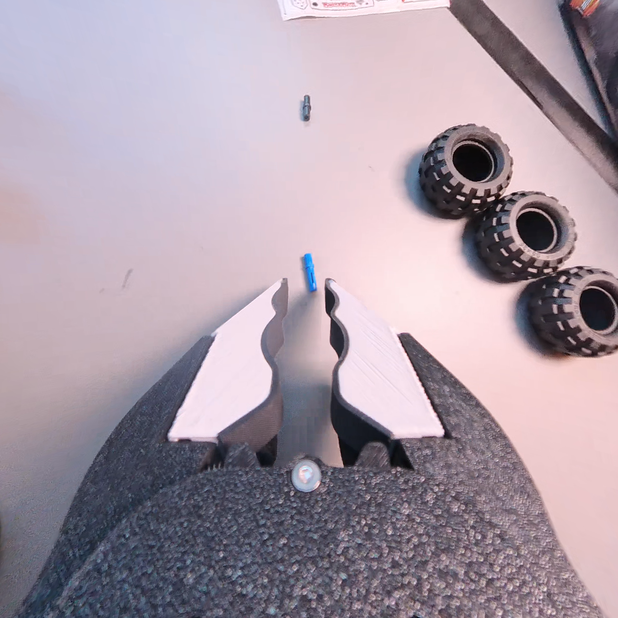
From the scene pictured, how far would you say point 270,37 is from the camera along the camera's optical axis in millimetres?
188

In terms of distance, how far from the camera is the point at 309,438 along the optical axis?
15.1 centimetres

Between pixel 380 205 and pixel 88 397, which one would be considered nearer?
pixel 88 397

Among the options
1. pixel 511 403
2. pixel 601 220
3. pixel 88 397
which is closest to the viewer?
pixel 88 397

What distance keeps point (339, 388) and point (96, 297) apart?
157 millimetres

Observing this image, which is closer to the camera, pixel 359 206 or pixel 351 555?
pixel 351 555

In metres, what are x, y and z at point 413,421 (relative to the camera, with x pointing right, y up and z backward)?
(0.027, -0.029, -0.066)

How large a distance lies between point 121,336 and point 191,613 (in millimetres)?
149

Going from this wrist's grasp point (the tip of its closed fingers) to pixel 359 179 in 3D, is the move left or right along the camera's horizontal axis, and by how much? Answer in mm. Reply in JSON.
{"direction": "right", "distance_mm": 35}

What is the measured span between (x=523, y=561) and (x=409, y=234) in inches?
6.53

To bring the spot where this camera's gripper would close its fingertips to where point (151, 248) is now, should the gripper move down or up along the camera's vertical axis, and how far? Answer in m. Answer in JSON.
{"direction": "up", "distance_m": 0.023}

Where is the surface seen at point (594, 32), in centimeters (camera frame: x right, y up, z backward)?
(21.8, 21.1, -19.8)

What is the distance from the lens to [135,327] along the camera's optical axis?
0.498ft

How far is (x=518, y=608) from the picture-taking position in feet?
0.122

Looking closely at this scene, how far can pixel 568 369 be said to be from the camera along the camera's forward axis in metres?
0.171

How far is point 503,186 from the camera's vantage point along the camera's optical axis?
0.521 ft

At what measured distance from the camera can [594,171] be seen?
0.645 feet

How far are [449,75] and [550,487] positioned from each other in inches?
11.50

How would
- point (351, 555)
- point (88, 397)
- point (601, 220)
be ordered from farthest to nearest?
point (601, 220), point (88, 397), point (351, 555)

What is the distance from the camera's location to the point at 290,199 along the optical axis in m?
0.172

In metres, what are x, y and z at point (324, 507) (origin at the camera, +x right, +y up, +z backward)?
(0.003, -0.036, -0.047)

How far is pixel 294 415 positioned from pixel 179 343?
0.263ft

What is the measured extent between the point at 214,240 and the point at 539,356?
22.4 centimetres

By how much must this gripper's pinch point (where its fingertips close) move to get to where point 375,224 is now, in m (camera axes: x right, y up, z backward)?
(0.045, 0.043, -0.022)

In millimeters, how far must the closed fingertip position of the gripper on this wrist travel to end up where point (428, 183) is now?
102

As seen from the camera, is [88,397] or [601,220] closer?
[88,397]

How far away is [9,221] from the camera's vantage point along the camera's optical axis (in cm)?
15.3
